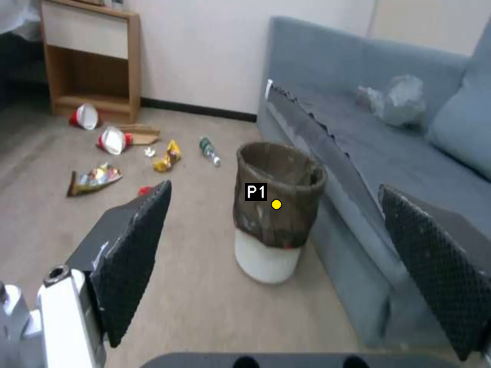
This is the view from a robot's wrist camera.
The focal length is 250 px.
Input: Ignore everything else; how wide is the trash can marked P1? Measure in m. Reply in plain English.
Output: Maybe 0.226 metres.
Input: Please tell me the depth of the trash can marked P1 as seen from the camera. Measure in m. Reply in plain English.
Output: The trash can marked P1 sits about 0.611 metres away.
